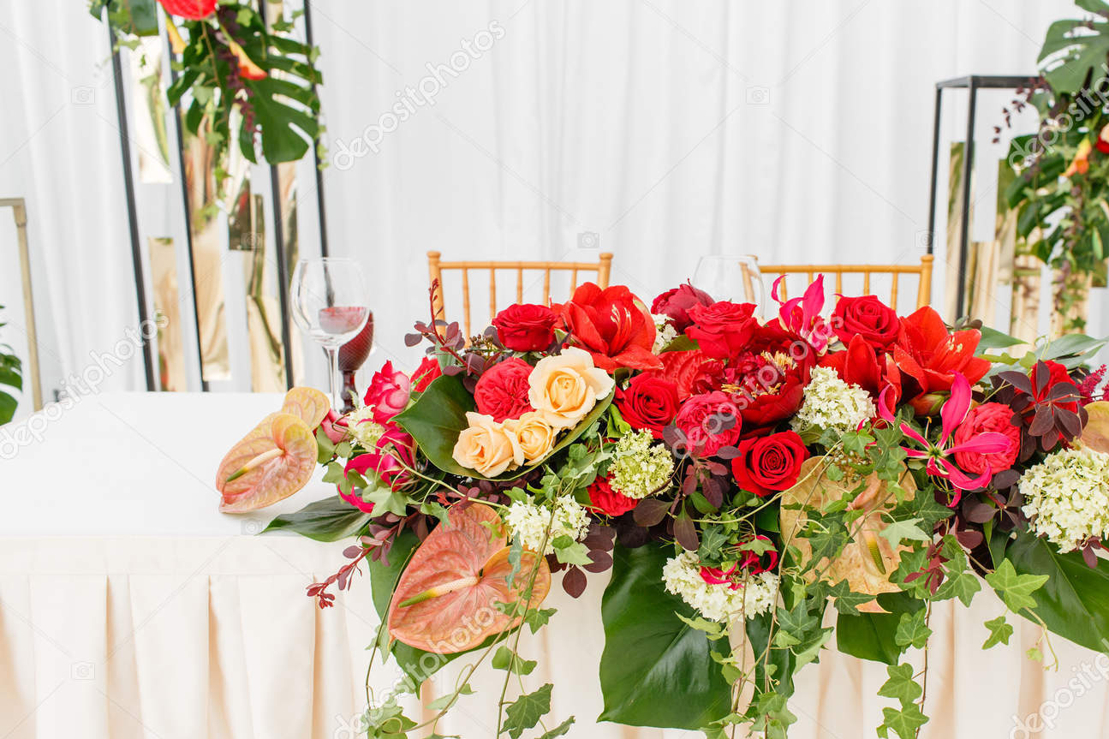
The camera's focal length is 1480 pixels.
From where this photo was taken, how far away is the wine glass at pixel x=330, y=308?
A: 2.07 m
B: 3.49 m
A

Which is closer to where the photo was taken from, the floral centerpiece arrangement at pixel x=719, y=518 or the wooden chiavari chair at pixel x=510, y=266?
A: the wooden chiavari chair
B: the floral centerpiece arrangement
B

What depth does the camera see pixel x=237, y=682 at?
A: 3.26 m
B: 1.79 m
B

the depth at pixel x=1054, y=4?
A: 9.87 m
B: 4.57 m
B

What's the z-distance of pixel x=557, y=11 from the camera?
A: 0.87 m
B: 4.49 m
C: 1.50 m
D: 2.60 m
B

What's the camera's distance to pixel x=784, y=387?
A: 0.61 m
B: 1.58 m
C: 2.55 m
D: 0.98 m
B

What is the distance between the wine glass at pixel x=330, y=308 and the wooden chiavari chair at pixel x=510, y=266, measured point to point?
A: 0.64 m
B: 1.23 m
C: 2.39 m
B

So how far is the floral centerpiece arrangement at pixel x=719, y=518 from pixel x=1054, y=4?
A: 1.62 m
B: 7.71 m
C: 3.54 m
C

